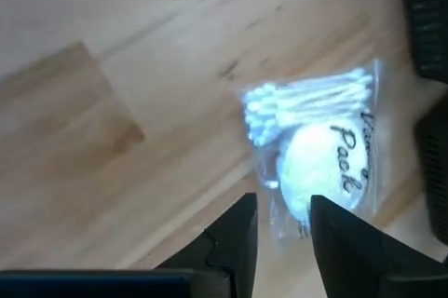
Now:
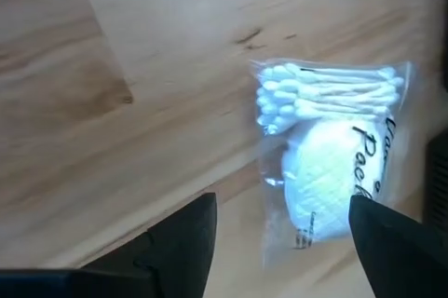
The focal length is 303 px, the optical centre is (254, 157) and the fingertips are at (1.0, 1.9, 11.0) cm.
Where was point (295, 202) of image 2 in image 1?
[291, 198]
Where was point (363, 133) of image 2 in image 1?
[341, 130]
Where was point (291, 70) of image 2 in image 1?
[268, 89]
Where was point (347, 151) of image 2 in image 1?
[329, 147]
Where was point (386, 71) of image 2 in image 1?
[356, 72]
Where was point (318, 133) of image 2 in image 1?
[301, 137]
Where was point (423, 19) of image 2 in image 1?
[385, 18]
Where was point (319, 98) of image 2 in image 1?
[297, 107]
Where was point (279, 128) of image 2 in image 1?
[267, 139]
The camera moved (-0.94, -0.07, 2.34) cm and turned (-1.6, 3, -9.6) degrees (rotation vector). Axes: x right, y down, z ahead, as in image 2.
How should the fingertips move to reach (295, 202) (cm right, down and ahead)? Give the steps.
Same point in image 1: (291, 198)
Lens distortion: small
Corrected for the turn = (291, 198) rotated by (1.6, -3, 9.6) degrees = (268, 194)
Disparity in x = 268 − 295 = -27 px
Pixels from centre = 268 − 254 = 14 px
Depth = (focal length × move right − pixels from centre × move ahead) ÷ disparity = (303 × (-0.94) − 14 × 2.34) ÷ (-27) = (-284.82 − 32.76) ÷ (-27) = -317.58 ÷ (-27) = 11.8 cm
Right of the camera = (x − centre x) × depth ÷ focal length = (295 − 254) × 11.8 ÷ 303 = 1.6 cm
Down from the camera = (y − centre y) × depth ÷ focal length = (202 − 157) × 11.8 ÷ 303 = 1.8 cm
From the fingertips = (right, down, depth) − fingertips = (1.6, 1.8, 11.8) − (1.0, 1.9, 11.0) = (0.6, -0.1, 0.8) cm
Between the fingers? maybe
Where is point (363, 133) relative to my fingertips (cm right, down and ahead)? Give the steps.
Same point in image 1: (341, 130)
Lens distortion: small
Corrected for the turn = (341, 130) rotated by (1.6, -3, 9.6) degrees = (328, 135)
Disparity in x = 328 − 363 = -35 px
Pixels from centre = 328 − 254 = 74 px
Depth = (focal length × move right − pixels from centre × move ahead) ÷ disparity = (303 × (-0.94) − 74 × 2.34) ÷ (-35) = (-284.82 − 173.16) ÷ (-35) = -457.98 ÷ (-35) = 13.1 cm
Right of the camera = (x − centre x) × depth ÷ focal length = (363 − 254) × 13.1 ÷ 303 = 4.7 cm
Down from the camera = (y − centre y) × depth ÷ focal length = (133 − 157) × 13.1 ÷ 303 = -1.0 cm
From the fingertips = (right, down, depth) − fingertips = (4.7, -1.0, 13.1) − (1.0, 1.9, 11.0) = (3.7, -2.9, 2.1) cm
Between the fingers? no
